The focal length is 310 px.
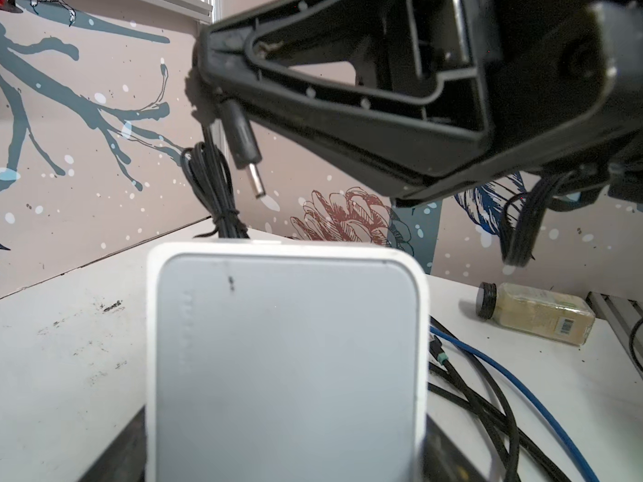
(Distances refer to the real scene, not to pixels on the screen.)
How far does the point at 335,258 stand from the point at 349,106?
3.9 cm

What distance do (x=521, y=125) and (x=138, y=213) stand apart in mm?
660

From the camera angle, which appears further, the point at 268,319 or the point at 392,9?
the point at 392,9

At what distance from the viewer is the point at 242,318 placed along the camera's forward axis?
0.242 feet

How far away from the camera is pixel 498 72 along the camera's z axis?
3.28 inches

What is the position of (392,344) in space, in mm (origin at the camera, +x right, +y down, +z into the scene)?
(16, 23, 78)

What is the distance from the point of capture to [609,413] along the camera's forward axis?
0.32 metres

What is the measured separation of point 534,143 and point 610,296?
585 mm

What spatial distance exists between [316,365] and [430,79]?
0.08 meters

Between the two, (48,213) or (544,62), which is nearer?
(544,62)

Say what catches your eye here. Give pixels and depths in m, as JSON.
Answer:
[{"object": "spice jar", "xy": [541, 313], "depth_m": 0.403}]

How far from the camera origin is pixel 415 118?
85mm

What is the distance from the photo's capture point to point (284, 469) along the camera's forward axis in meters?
0.08

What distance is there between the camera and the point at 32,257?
1.402 ft

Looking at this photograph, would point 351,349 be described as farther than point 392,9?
No

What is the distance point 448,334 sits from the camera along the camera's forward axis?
39.7 cm

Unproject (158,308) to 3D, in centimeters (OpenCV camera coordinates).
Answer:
(-4.0, 1.5, 7.2)

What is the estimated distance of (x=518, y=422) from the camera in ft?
0.98
